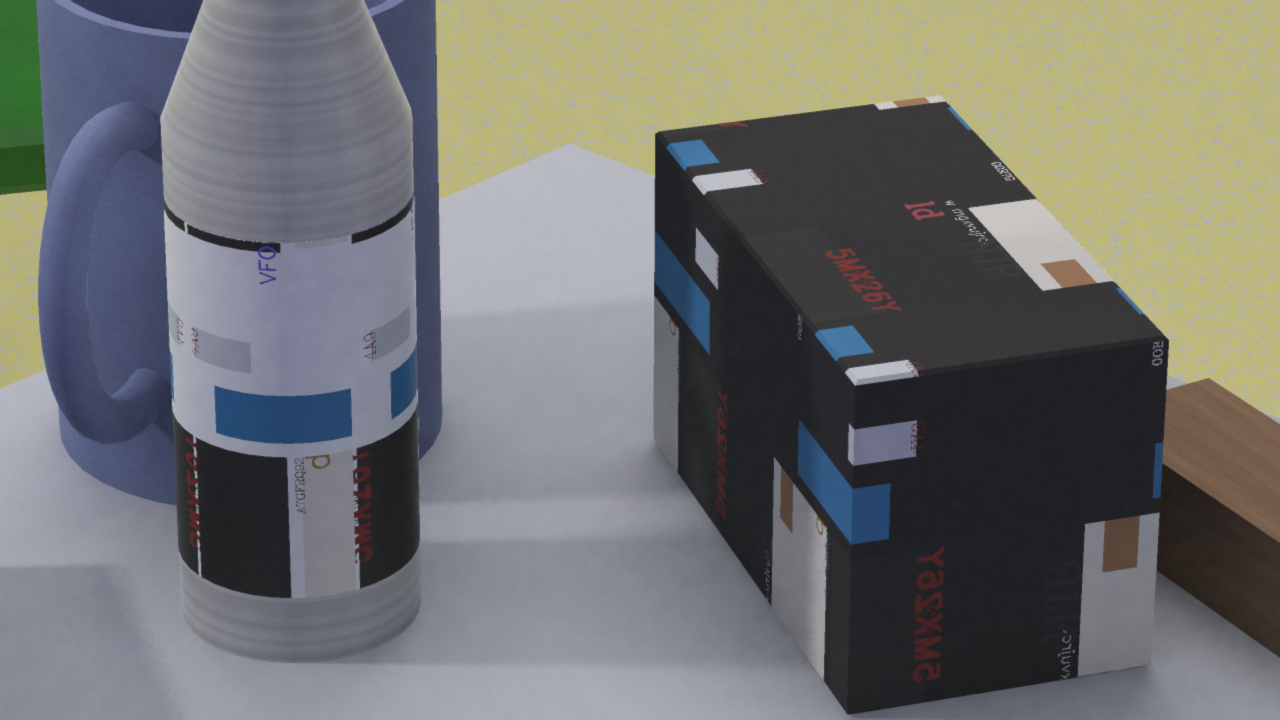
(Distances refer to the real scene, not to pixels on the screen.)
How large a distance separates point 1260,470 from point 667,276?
13.4cm

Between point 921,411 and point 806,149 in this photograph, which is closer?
point 921,411

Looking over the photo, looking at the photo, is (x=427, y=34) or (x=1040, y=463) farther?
(x=427, y=34)

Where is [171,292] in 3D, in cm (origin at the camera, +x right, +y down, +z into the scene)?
(-9.3, -1.3, 99.8)

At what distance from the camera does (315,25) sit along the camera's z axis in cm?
96.7

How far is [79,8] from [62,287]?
0.062 meters

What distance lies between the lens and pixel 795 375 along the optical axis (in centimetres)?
100.1

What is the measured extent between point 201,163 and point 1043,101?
2.338 meters

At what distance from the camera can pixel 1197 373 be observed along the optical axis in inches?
115.41

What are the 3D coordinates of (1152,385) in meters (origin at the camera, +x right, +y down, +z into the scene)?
(0.100, 0.005, 0.987)

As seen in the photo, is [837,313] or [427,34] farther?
[427,34]

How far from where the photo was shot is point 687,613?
3.399 ft

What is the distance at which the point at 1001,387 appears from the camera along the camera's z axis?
977mm

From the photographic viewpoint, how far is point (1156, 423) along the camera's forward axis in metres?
0.991

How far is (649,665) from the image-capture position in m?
1.017

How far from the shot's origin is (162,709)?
1.001 metres

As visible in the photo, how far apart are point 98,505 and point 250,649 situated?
7.5cm
